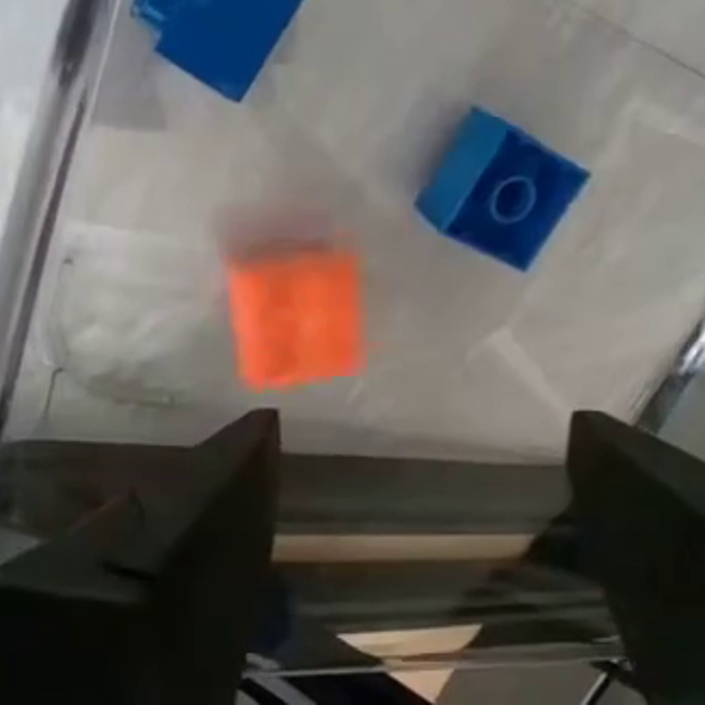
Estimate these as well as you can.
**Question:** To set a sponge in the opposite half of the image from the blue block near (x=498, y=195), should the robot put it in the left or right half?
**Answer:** left

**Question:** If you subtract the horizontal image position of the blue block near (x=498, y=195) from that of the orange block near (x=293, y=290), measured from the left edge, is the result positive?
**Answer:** no

